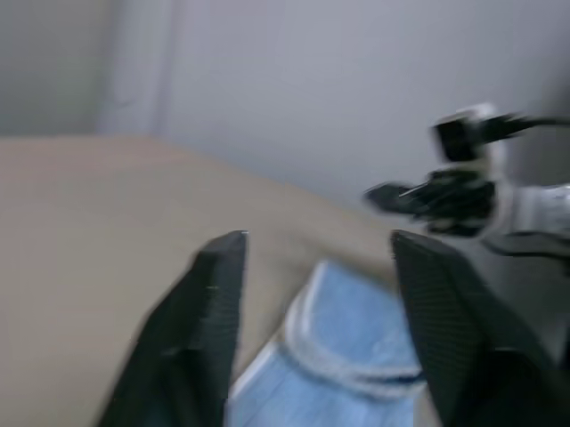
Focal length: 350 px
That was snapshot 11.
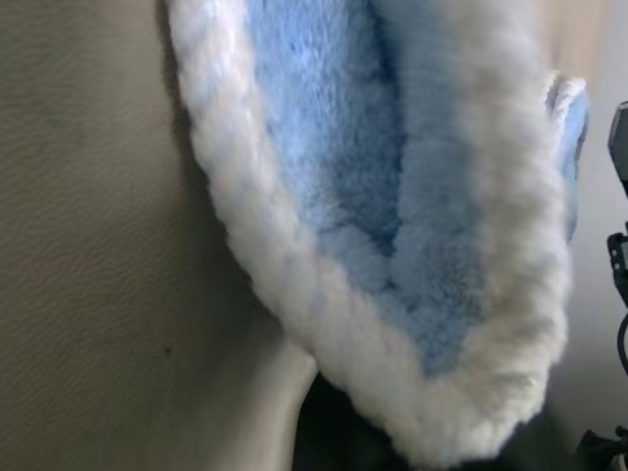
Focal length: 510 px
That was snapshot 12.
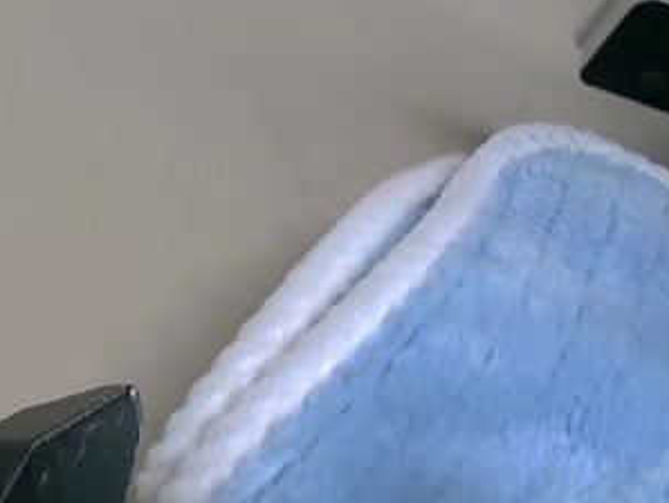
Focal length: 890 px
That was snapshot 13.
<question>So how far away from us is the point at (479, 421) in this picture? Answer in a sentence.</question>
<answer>Looking through the camera, the point at (479, 421) is about 175 mm away.</answer>
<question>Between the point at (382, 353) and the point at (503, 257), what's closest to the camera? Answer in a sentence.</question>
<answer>Measured from the camera, the closer of the point at (382, 353) and the point at (503, 257) is the point at (382, 353).</answer>
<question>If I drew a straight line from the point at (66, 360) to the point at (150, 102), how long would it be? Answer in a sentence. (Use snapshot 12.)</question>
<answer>The segment joining the point at (66, 360) and the point at (150, 102) has a length of 35 mm.</answer>
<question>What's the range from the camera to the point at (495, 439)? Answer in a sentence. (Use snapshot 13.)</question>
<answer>In camera coordinates, the point at (495, 439) has a depth of 174 mm.</answer>
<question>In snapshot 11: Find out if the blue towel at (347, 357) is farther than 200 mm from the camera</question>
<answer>yes</answer>
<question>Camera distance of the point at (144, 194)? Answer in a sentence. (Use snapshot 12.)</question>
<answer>The point at (144, 194) appears at a camera distance of 68 mm.</answer>
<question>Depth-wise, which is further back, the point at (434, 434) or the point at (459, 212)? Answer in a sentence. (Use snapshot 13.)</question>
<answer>Checking the point at (434, 434) against the point at (459, 212), the farther from the camera turns out to be the point at (459, 212).</answer>
